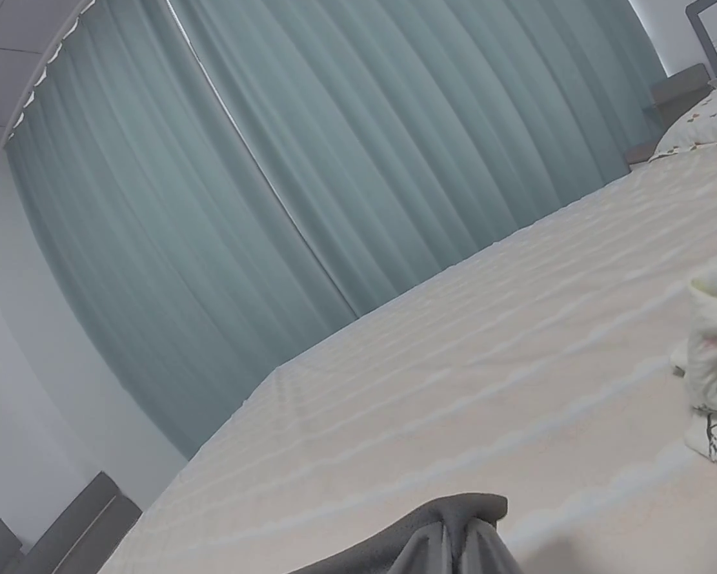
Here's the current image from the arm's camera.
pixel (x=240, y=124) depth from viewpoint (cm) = 146.1
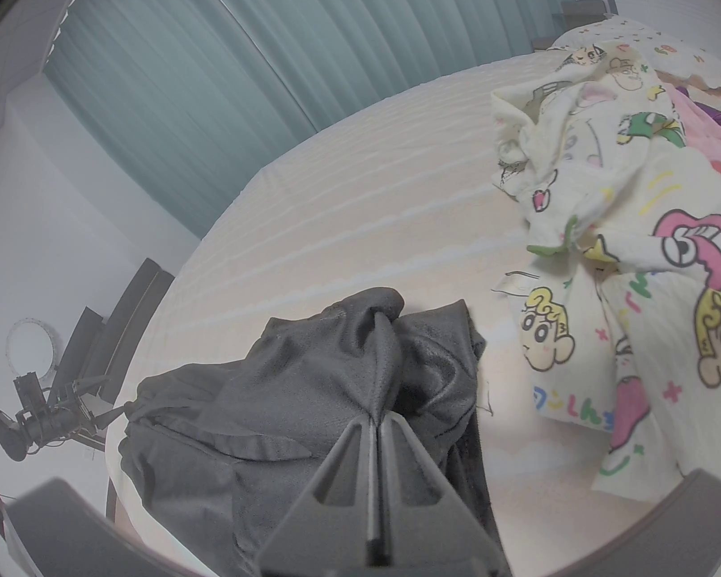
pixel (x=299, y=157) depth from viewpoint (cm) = 79.0
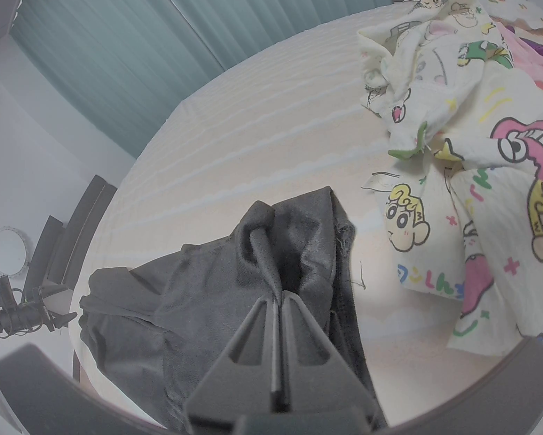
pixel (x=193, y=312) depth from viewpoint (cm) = 15.7
